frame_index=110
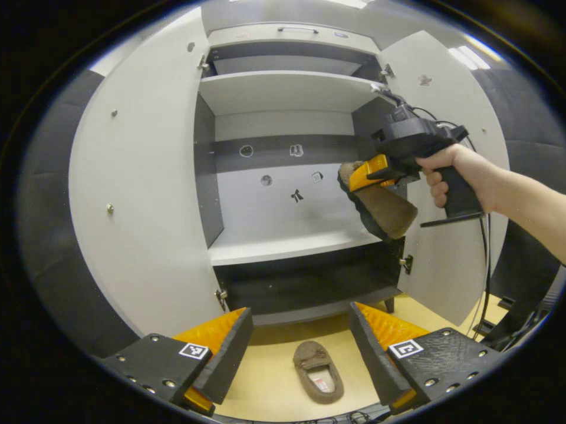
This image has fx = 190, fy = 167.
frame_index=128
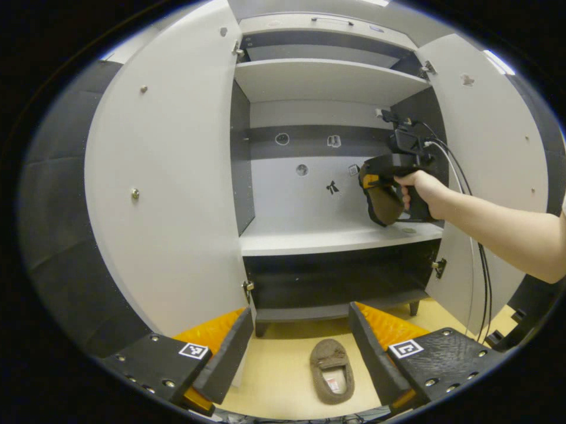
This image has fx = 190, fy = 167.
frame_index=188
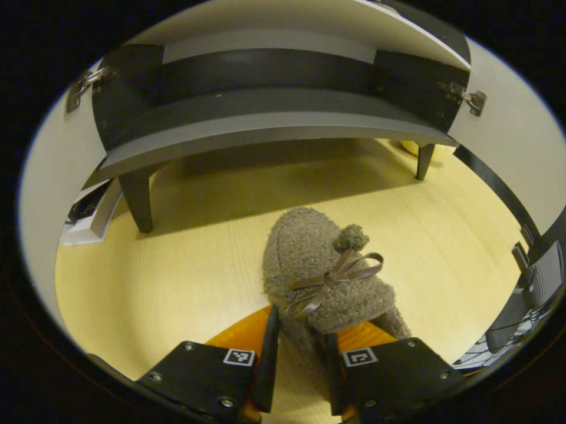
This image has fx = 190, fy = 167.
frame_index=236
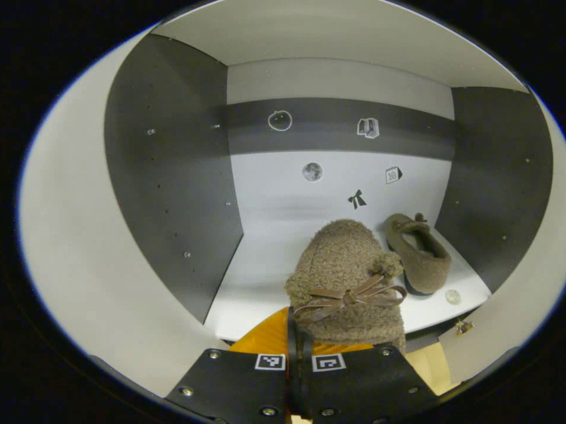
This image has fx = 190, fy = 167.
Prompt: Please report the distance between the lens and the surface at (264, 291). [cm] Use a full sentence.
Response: The surface at (264, 291) is at a depth of 28.9 cm.

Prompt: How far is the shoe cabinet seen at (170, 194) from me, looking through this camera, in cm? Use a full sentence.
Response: The shoe cabinet seen at (170, 194) is at a depth of 17.6 cm.

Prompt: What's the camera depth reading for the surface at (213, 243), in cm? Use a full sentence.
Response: From where the picture was taken, the surface at (213, 243) is about 28.0 cm away.

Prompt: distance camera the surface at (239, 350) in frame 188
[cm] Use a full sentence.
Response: The surface at (239, 350) in frame 188 sits 6.1 cm from the camera.

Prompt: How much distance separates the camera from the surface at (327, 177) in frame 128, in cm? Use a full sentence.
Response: Looking through the camera, the surface at (327, 177) in frame 128 is about 59.8 cm away.

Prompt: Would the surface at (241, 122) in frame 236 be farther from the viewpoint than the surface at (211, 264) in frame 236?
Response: yes

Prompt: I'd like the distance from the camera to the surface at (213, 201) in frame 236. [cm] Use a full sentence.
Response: The surface at (213, 201) in frame 236 is at a depth of 28.7 cm.

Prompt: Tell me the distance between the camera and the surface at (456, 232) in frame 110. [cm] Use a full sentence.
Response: The surface at (456, 232) in frame 110 is at a depth of 23.9 cm.

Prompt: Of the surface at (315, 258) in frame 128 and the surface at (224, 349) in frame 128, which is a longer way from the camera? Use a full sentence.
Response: From the camera's viewpoint, the farther of the surface at (315, 258) in frame 128 and the surface at (224, 349) in frame 128 is the surface at (315, 258) in frame 128.

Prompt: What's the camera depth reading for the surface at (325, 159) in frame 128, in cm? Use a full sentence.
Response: The camera is separated from the surface at (325, 159) in frame 128 by 58.3 cm.

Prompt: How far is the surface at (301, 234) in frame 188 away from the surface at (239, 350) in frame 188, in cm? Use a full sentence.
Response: The 3D distance between the surface at (301, 234) in frame 188 and the surface at (239, 350) in frame 188 comes to 10.0 cm.

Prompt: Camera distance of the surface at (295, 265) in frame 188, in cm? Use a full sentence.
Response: The z-distance from the camera to the surface at (295, 265) in frame 188 is 11.9 cm.

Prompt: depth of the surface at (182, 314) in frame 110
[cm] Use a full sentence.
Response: The surface at (182, 314) in frame 110 lies at roughly 19.5 cm from the camera.

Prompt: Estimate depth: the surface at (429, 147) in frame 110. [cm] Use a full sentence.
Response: The distance from the camera to the surface at (429, 147) in frame 110 comes out to 14.7 cm.

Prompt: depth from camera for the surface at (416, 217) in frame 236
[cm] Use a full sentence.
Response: Along the camera's viewing axis, the surface at (416, 217) in frame 236 is 31.3 cm out.

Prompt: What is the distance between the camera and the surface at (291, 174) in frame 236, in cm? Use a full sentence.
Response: From where the picture was taken, the surface at (291, 174) in frame 236 is about 37.2 cm away.

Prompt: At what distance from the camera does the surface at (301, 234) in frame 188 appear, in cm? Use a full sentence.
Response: The distance between the lens and the surface at (301, 234) in frame 188 is 14.0 cm.

